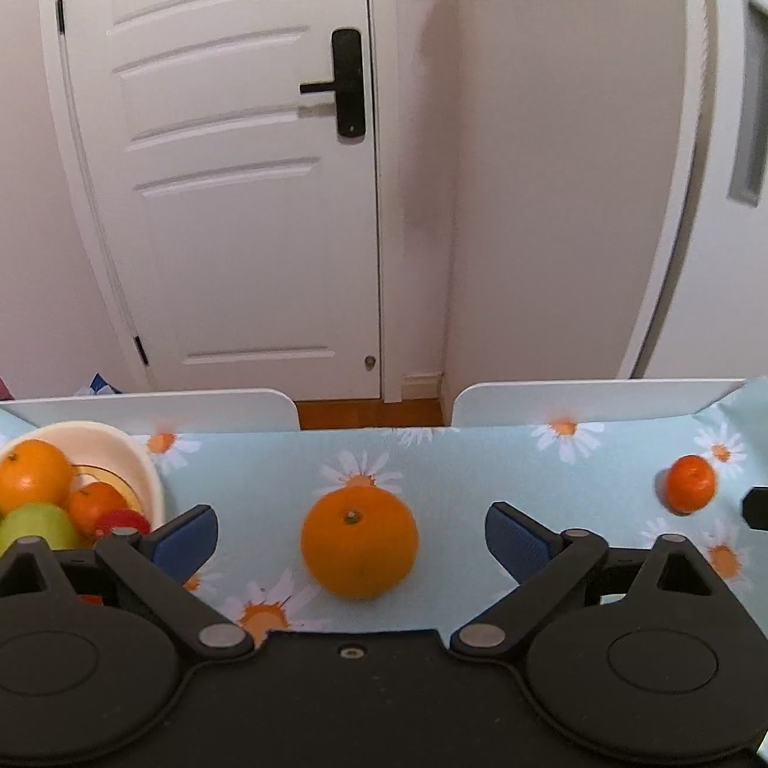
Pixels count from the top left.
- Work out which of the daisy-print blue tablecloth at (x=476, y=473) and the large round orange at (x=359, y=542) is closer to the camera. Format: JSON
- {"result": "large round orange"}
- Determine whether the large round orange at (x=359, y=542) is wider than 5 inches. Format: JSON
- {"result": false}
